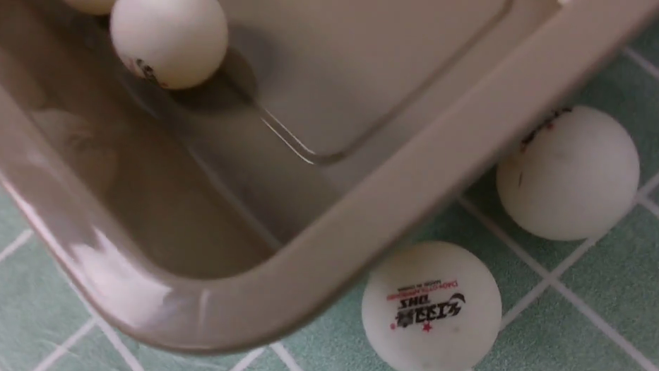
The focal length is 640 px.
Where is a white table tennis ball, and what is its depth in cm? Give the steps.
Position in the image: (567, 181)
Edges: (520, 226), (625, 131)
Size in pixels = sqrt((625 - 520)^2 + (226 - 131)^2) = 142 px
Physical size ≈ 3.3 cm
Distance = focal length * physical size / size in pixels = 640 * 3.3 / 142 = 14.9 cm
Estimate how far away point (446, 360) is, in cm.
13.7
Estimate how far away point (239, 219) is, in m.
0.19
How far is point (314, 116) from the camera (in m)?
0.20
